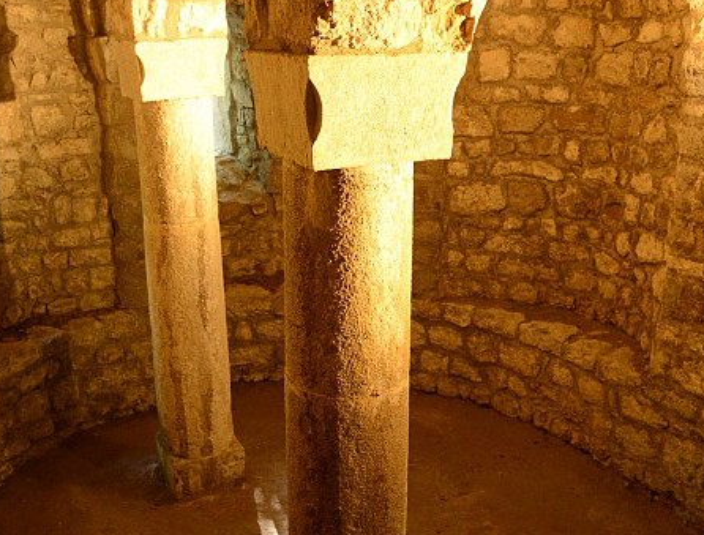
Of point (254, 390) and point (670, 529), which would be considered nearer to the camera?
point (670, 529)

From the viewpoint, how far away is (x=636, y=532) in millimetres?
4420

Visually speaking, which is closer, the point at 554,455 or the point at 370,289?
the point at 370,289

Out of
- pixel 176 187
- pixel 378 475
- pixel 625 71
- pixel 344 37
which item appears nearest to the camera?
pixel 344 37

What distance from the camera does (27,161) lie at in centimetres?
540

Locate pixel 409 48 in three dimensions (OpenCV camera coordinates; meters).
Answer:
(0.15, -0.57, 2.16)

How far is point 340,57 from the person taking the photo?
2.07 m

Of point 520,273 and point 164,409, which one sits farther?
point 520,273

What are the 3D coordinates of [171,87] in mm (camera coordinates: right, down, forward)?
(-908, -901, 4104)

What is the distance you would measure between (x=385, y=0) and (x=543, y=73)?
359 centimetres

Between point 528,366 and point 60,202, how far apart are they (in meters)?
3.39

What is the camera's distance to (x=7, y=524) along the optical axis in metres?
4.43

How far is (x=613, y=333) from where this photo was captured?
5254 mm

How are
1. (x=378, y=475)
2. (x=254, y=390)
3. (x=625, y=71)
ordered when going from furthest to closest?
1. (x=254, y=390)
2. (x=625, y=71)
3. (x=378, y=475)

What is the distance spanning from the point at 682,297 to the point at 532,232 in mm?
1433

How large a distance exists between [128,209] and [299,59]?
3928 millimetres

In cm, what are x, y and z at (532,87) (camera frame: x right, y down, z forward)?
(118, -117, 549)

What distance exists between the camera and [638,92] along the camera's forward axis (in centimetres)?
496

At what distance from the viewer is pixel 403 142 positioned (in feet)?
7.24

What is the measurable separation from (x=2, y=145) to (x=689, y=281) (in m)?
4.24

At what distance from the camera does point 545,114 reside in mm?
5481

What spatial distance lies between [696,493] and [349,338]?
2996 millimetres

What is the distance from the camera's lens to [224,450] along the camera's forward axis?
473 cm
